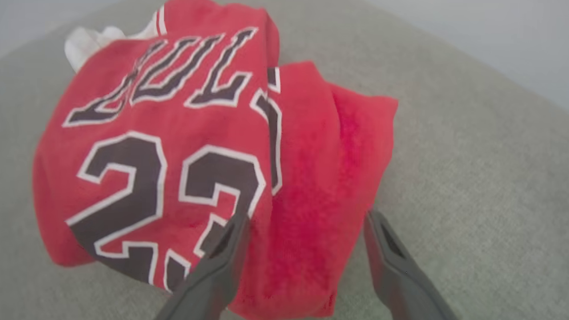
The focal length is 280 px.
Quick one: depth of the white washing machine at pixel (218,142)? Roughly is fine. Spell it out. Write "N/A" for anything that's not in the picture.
N/A
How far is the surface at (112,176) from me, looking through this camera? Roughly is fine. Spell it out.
One hundred twenty-five millimetres
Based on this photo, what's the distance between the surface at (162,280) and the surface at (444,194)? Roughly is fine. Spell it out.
One hundred sixty-five millimetres
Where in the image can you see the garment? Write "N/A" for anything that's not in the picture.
(164,137)
